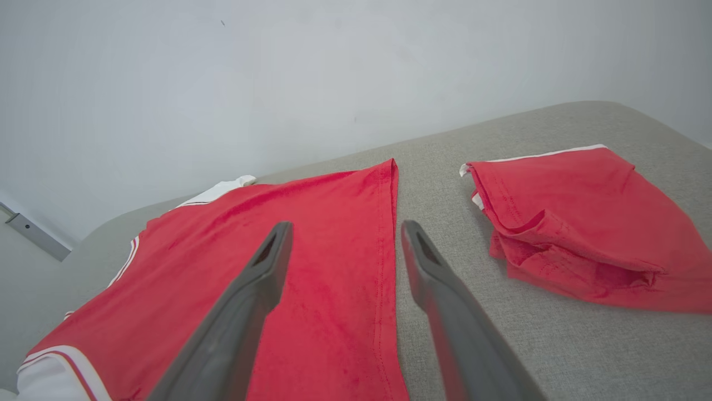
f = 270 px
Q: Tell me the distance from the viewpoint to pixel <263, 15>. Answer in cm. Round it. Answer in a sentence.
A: From where the picture was taken, pixel <263, 15> is about 47 centimetres away.
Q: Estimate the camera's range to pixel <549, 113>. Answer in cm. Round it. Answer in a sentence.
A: Seen from the camera, pixel <549, 113> lies at a depth of 42 centimetres.
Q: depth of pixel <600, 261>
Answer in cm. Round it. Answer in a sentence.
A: Pixel <600, 261> has a depth from the camera of 18 centimetres.
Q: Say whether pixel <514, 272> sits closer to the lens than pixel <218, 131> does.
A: Yes
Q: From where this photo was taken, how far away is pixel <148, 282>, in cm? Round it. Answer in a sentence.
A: In camera coordinates, pixel <148, 282> has a depth of 33 centimetres.
